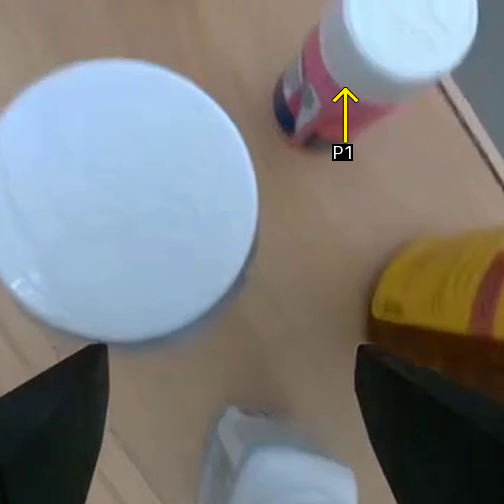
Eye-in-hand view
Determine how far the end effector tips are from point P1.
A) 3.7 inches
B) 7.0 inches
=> A)
